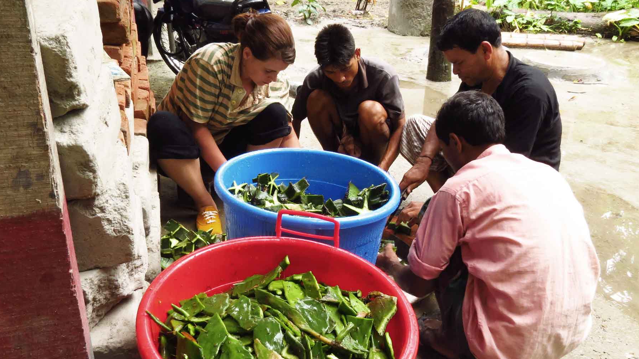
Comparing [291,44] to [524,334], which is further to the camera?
[291,44]

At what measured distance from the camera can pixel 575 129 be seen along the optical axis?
15.7 feet

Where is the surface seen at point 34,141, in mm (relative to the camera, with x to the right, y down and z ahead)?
(-592, -78, 1109)

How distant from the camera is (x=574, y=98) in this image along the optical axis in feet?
18.9

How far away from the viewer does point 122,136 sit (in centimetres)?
197

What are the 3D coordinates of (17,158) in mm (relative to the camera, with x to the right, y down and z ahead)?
(-627, -43, 1111)

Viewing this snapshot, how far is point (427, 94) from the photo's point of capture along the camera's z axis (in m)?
5.57

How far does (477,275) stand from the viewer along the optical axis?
1.77 metres

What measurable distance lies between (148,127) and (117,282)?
1.23 m

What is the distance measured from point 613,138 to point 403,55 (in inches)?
133

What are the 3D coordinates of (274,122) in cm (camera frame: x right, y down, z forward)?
(-25, -32, 298)

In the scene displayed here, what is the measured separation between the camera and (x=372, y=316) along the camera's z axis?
1.57 meters

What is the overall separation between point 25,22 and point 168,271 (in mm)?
774

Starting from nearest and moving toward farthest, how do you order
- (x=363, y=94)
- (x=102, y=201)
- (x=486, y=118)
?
1. (x=102, y=201)
2. (x=486, y=118)
3. (x=363, y=94)

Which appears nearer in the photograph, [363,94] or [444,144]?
[444,144]

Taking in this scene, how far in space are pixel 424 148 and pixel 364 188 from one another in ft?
2.28

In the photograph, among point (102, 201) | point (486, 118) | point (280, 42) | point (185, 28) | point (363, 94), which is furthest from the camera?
point (185, 28)

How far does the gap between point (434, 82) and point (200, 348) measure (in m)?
5.15

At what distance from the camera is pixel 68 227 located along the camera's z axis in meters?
1.30

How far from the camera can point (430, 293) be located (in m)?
2.34

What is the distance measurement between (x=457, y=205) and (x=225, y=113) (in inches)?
58.1

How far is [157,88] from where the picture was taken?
501cm

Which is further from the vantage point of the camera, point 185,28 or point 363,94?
point 185,28
